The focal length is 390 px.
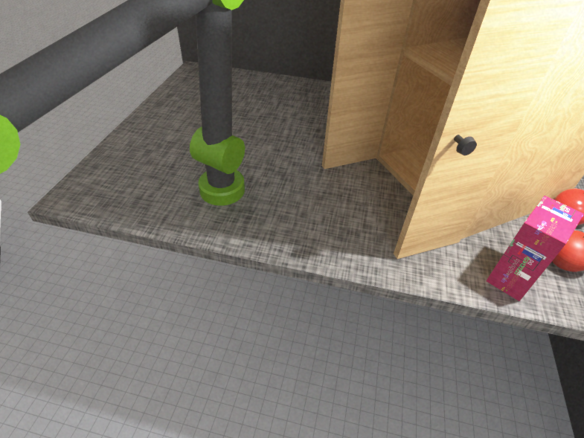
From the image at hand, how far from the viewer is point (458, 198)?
670mm

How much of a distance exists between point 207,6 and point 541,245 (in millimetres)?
627

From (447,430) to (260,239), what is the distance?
3.354 feet

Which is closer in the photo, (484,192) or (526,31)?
(526,31)

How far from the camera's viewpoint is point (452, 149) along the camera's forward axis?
0.576 metres

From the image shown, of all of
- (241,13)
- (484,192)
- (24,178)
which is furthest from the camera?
(24,178)

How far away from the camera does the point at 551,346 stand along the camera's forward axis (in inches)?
59.87

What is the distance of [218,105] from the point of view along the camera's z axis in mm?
693

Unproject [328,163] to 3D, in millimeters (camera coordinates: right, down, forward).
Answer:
(86, -132, 919)

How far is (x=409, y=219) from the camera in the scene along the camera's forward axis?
67.0 cm

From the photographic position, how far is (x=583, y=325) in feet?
2.157

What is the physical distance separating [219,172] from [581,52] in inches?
24.23

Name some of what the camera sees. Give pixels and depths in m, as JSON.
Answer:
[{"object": "box", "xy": [534, 247], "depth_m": 0.614}]

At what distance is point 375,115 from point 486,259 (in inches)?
14.98

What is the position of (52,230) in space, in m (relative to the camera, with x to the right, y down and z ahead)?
(-1.136, 0.056, 1.847)

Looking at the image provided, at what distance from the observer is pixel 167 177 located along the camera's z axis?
889mm

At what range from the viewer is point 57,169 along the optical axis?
2167 mm

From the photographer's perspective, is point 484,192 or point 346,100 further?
point 346,100
